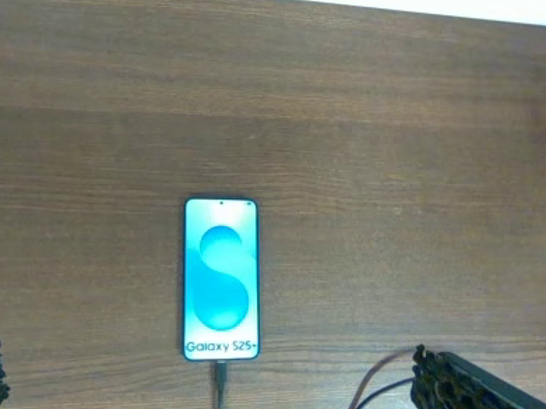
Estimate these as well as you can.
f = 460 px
How much farther forward along the gripper's pointing direction is the phone at (222, 316) than the fingertips in m? Answer: 0.281 m along the approach axis.
left/right distance from the fingertips to the phone at (222, 316)
I need it in m. Answer: Roughly 0.004 m right for the phone at (222, 316).
